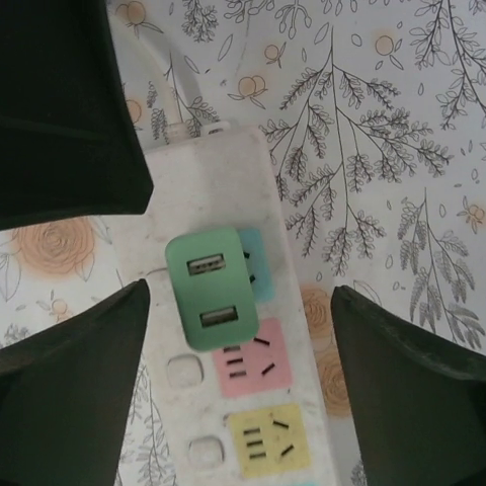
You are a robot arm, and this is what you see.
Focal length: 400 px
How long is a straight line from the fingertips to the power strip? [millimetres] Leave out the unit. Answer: 70
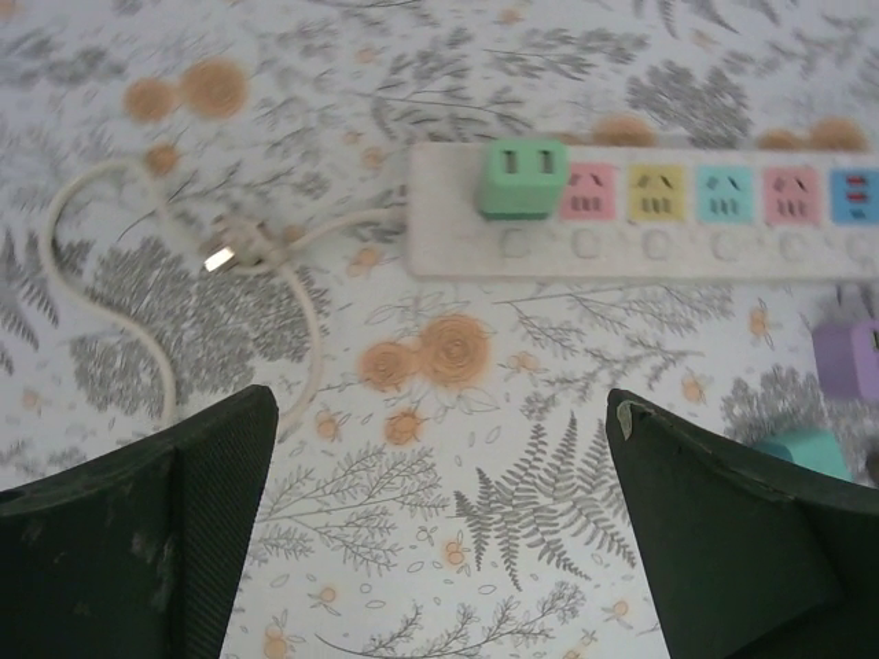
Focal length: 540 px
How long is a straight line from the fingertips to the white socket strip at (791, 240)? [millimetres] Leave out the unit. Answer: 279
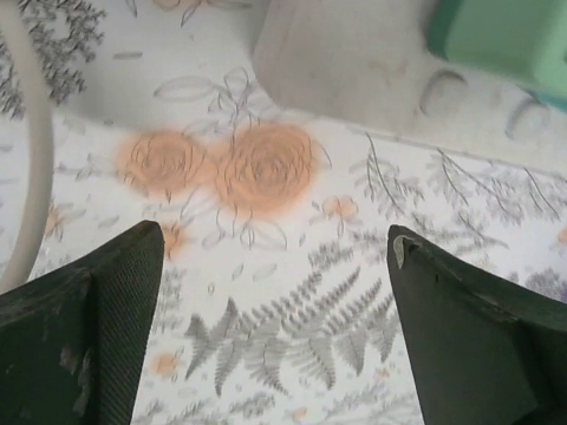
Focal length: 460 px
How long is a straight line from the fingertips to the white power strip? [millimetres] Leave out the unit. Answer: 61
